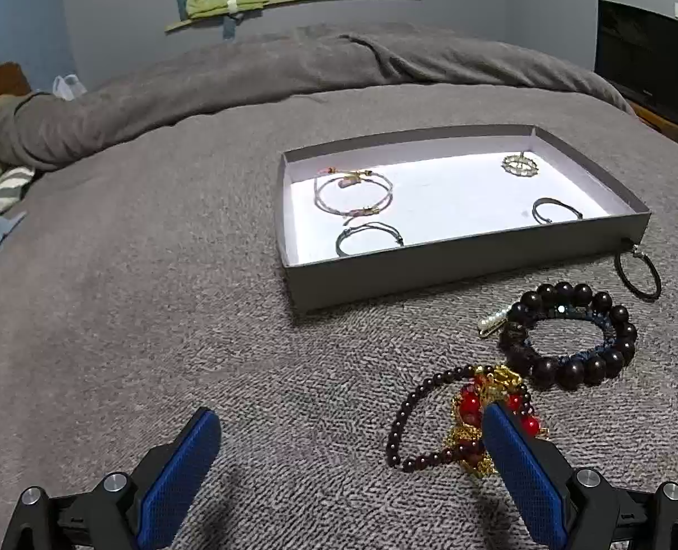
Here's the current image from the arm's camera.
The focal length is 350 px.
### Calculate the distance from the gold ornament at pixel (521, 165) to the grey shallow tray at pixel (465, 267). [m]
approximately 0.205 meters

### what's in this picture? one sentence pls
A gripper is over a grey blanket with beaded bracelets on it, next to a shallow grey box with a white inside that holds a few more pieces of jewellery.

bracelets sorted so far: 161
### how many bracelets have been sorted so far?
161 bracelets

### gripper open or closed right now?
It's open.

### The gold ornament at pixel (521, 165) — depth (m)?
approximately 0.320 meters

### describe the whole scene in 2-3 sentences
A grey fuzzy blanket covers what looks like a bed, with a shallow open box on it holding a few thin bracelets and a small round metallic piece. Outside the box are dark beaded bracelets, one with red and gold pieces, plus a thin dark band by the box corner. Two gripper fingers with blue pads show at the bottom, and a plain wall is behind.

